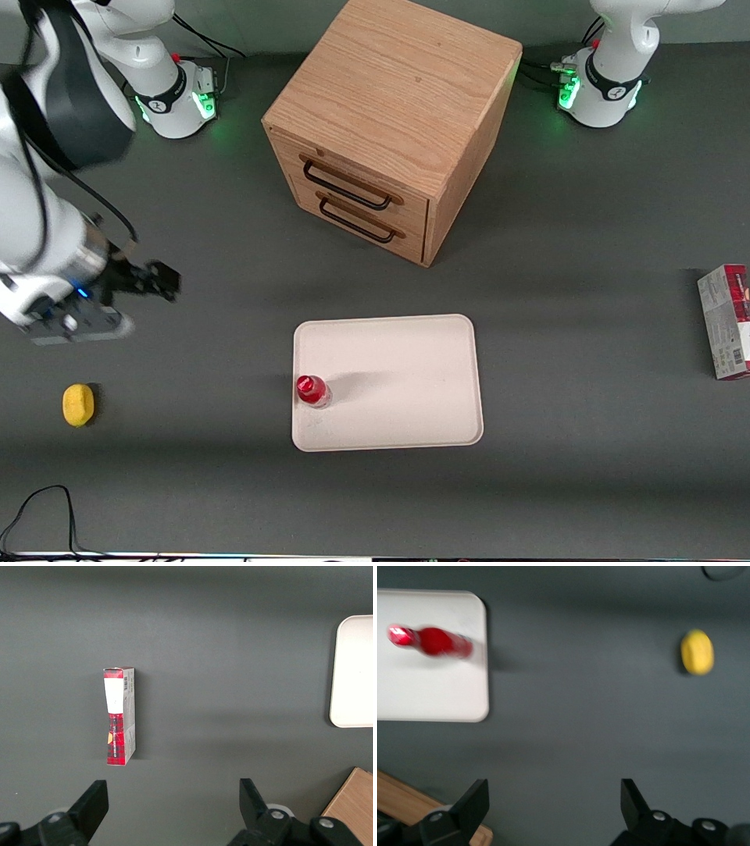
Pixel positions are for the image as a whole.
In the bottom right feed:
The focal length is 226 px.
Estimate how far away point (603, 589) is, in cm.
46.7
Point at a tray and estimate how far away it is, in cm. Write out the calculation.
Location: (429, 688)
Opposite edges: (433, 591), (433, 721)
Span in the image = 721 − 591 = 130 px
Physical span ≈ 27.4 cm
Depth = focal length × physical span ÷ span in the image = 226 × 27.4 ÷ 130 = 47.6 cm
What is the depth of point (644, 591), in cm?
47.1
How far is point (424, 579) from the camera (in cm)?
45.2
